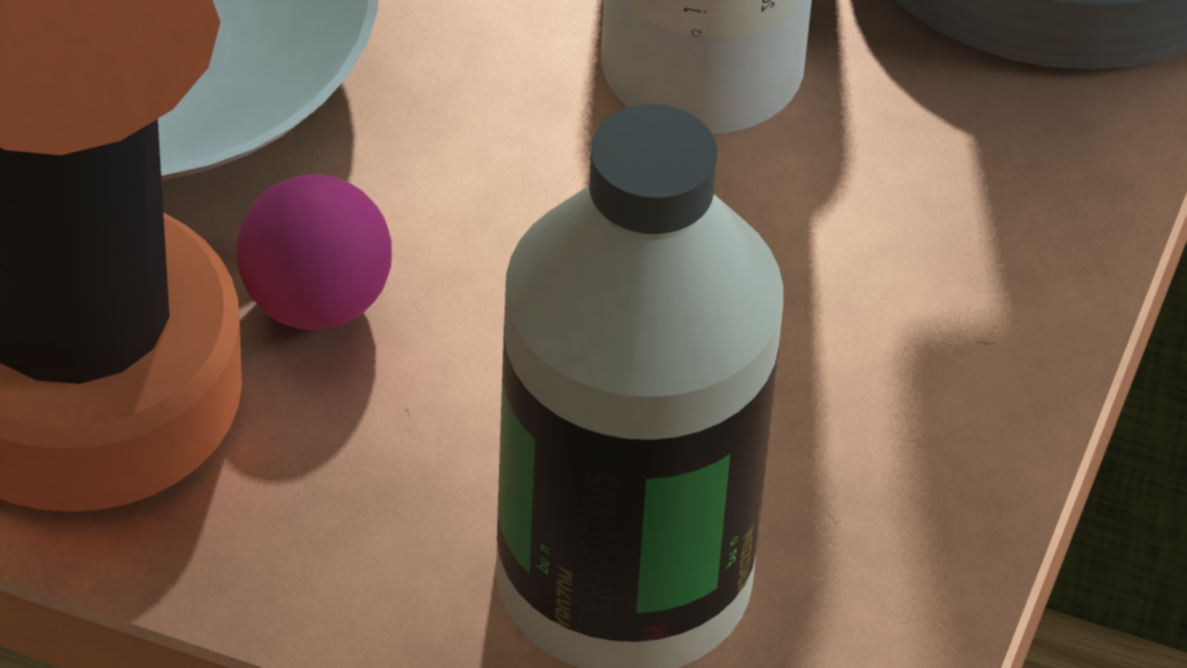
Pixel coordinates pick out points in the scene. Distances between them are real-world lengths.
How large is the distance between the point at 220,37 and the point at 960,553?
275 mm

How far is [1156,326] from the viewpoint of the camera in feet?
6.825

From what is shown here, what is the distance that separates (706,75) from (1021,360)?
0.403ft

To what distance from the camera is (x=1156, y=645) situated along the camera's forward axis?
2257 millimetres

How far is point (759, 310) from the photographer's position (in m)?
1.046

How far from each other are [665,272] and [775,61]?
0.724ft

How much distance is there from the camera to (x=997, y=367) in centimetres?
119.6

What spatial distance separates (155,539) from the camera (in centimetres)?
114.7

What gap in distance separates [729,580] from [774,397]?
3.49 inches

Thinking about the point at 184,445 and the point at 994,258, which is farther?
the point at 994,258

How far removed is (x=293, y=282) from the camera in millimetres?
1167

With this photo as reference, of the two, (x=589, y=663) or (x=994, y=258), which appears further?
(x=994, y=258)

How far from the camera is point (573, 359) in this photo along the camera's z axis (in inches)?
40.85

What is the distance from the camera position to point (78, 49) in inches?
40.37

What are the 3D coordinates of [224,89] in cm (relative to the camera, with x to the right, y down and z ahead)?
(-10.7, -7.1, 124.8)

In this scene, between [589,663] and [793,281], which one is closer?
[589,663]

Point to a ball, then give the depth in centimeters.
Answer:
(313, 251), 116.4 centimeters

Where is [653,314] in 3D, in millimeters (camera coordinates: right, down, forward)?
(14, -5, 1030)
